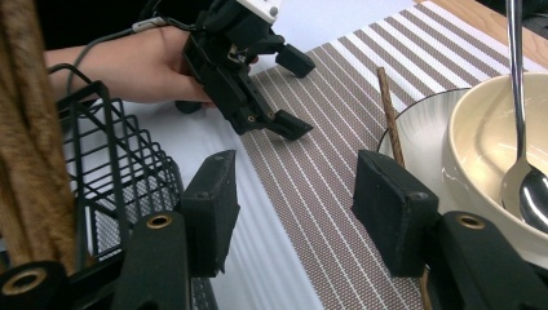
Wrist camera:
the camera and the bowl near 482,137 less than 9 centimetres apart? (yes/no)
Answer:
no
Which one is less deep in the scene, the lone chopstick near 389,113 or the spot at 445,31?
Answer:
the lone chopstick near 389,113
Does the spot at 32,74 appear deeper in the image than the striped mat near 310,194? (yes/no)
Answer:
no
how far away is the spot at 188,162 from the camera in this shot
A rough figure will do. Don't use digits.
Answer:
twenty-nine centimetres
